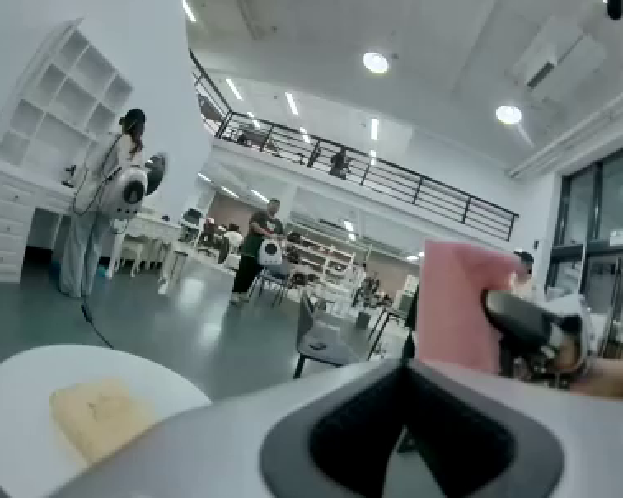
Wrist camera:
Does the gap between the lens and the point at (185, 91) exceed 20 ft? nope
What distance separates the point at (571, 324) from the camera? 0.5 ft
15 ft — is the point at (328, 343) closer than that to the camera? yep
